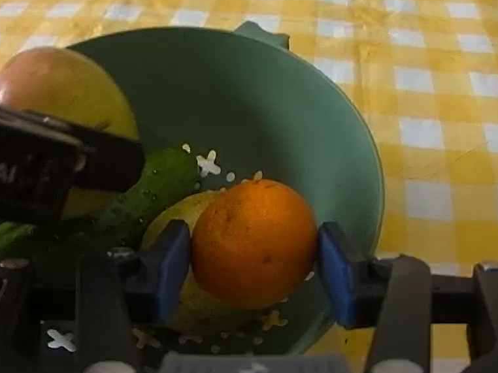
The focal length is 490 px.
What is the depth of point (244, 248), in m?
0.122
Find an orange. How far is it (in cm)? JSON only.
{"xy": [256, 235], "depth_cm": 12.3}
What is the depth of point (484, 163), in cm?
29.9
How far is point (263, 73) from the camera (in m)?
0.258
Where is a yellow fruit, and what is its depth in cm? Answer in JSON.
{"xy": [53, 81], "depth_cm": 15.8}
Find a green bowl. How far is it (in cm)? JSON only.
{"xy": [238, 93], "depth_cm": 26.9}
